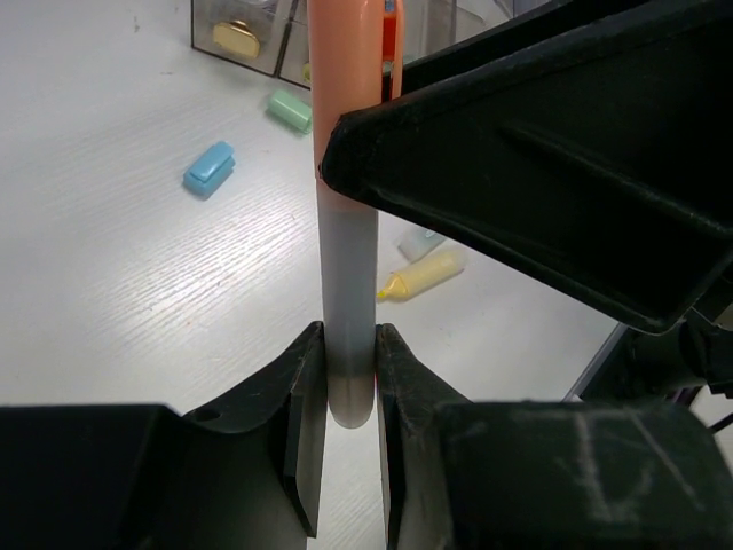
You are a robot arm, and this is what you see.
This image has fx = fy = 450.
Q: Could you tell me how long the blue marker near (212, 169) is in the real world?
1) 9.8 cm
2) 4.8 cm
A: 2
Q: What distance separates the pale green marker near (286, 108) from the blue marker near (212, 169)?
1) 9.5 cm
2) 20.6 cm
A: 1
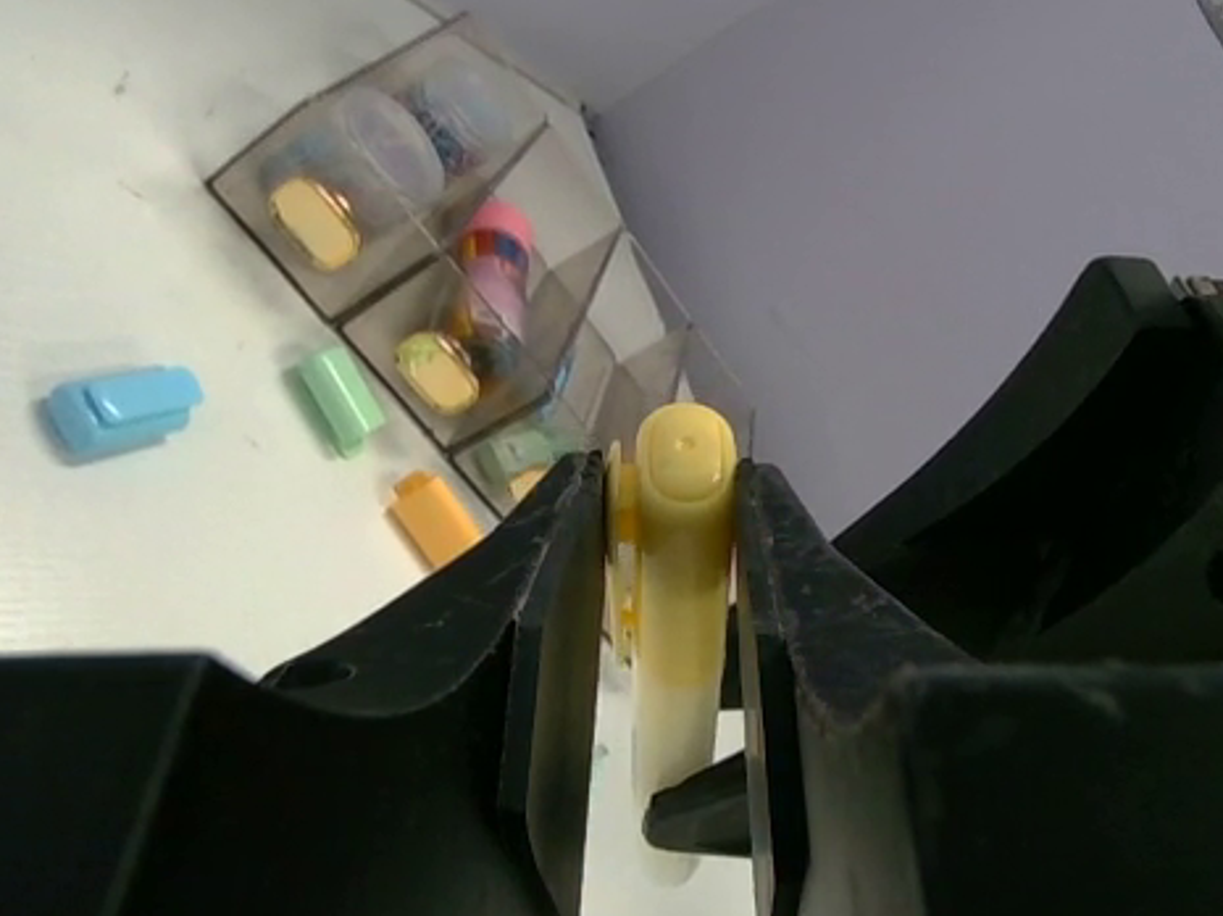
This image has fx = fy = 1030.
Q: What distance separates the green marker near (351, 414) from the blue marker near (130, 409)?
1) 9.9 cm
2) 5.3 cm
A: 1
